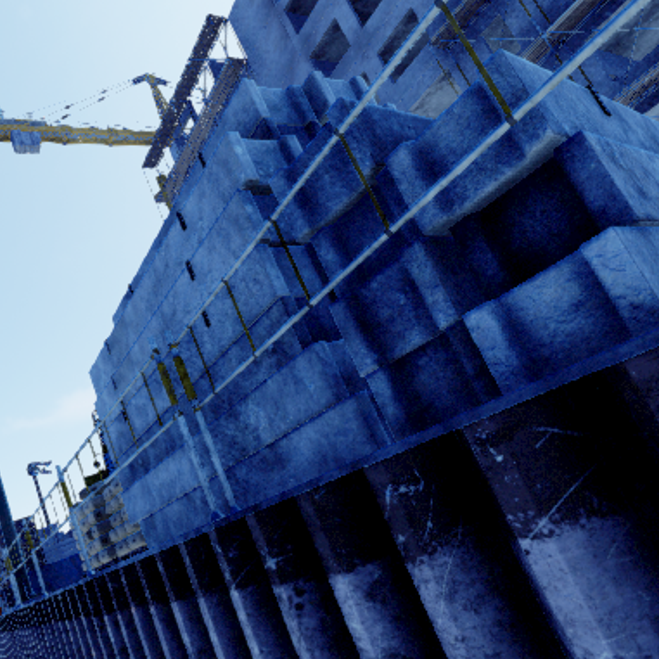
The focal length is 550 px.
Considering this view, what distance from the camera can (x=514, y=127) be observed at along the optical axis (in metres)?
2.05

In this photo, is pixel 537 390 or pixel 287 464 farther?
pixel 287 464

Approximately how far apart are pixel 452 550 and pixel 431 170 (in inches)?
57.8

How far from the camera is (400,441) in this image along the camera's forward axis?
2293mm

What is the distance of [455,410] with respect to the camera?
2.39m

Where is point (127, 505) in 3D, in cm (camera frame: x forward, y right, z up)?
(598, -230, -200)

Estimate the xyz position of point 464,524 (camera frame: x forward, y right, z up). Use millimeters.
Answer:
(1905, 446, -664)

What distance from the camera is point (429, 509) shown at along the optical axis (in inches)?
76.0

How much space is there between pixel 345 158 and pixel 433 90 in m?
31.1

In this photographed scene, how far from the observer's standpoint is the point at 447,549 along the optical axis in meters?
1.90

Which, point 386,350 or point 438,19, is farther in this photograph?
point 438,19

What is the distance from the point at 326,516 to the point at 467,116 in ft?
5.54

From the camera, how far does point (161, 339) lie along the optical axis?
472 centimetres

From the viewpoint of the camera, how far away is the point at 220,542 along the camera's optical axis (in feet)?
9.93

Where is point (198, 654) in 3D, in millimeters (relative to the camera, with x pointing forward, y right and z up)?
(3580, -896, -2199)

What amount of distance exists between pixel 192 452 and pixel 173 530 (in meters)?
1.88

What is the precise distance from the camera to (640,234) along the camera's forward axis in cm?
197

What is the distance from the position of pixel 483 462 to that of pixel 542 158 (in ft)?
3.79

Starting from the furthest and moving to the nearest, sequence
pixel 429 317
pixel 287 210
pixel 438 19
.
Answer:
pixel 438 19 > pixel 287 210 > pixel 429 317

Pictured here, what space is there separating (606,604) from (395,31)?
33.6 m

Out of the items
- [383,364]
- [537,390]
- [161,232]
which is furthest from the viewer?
[161,232]

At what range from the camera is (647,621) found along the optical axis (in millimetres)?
1481

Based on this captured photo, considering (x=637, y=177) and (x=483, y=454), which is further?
(x=637, y=177)
